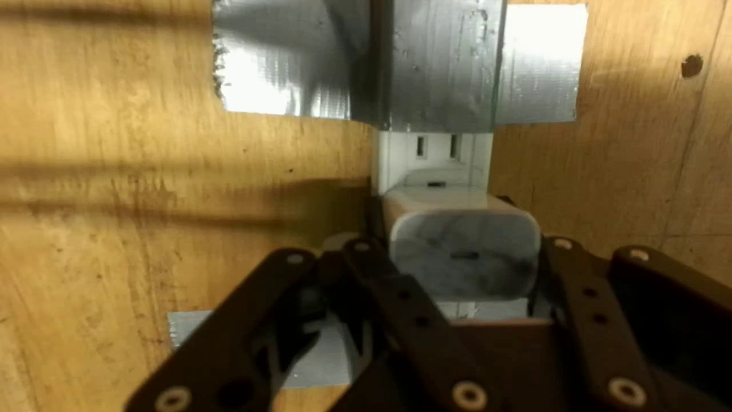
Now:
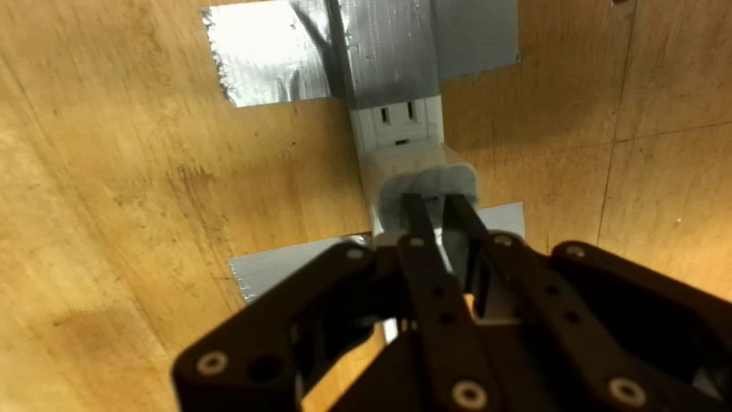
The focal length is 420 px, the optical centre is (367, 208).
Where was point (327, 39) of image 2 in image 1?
[360, 46]
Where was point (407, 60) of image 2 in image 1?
[461, 83]
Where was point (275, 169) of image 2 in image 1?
[261, 200]
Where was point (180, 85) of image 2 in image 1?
[161, 69]
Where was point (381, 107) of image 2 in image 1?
[418, 135]
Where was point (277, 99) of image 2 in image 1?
[282, 110]
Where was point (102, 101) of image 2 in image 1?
[48, 69]
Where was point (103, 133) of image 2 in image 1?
[37, 111]
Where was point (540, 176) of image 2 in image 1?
hidden
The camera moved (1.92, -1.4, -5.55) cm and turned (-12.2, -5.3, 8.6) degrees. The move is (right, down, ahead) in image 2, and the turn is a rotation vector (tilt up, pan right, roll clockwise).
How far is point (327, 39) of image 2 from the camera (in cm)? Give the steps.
In image 1: (360, 46)
Lens distortion: small
Corrected for the turn = (360, 46) rotated by (12.2, 5.3, -8.6) degrees = (366, -67)
Parallax in y = -67 - 39 = -106 px
Pixels from centre = -67 - 208 = -275 px
Depth = (focal length * move down - pixels from centre * move ahead) / parallax = (420 * (-1.4) - (-275) * (-5.55)) / (-106) = (-588 - 1526.25) / (-106) = -2114.25 / (-106) = 19.9 cm
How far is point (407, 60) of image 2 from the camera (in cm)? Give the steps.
In image 1: (461, 83)
Lens distortion: small
Corrected for the turn = (461, 83) rotated by (12.2, 5.3, -8.6) degrees = (485, -45)
Parallax in y = -45 - 60 = -105 px
Pixels from centre = -45 - 208 = -253 px
Depth = (focal length * move down - pixels from centre * move ahead) / parallax = (420 * (-1.4) - (-253) * (-5.55)) / (-105) = (-588 - 1404.15) / (-105) = -1992.15 / (-105) = 19.0 cm
